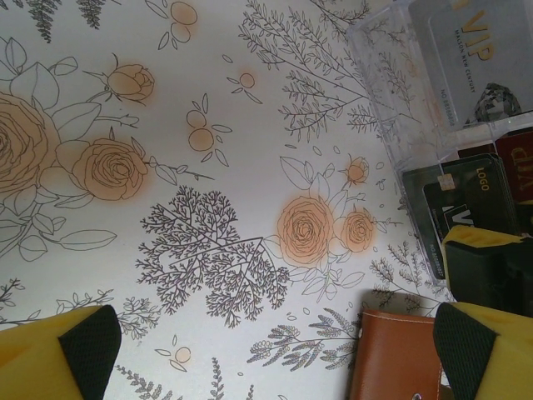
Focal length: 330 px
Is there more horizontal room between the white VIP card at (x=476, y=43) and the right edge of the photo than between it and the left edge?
No.
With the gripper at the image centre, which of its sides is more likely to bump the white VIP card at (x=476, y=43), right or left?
Right.
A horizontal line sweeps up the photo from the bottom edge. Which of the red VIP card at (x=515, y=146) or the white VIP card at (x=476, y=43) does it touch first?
The red VIP card.
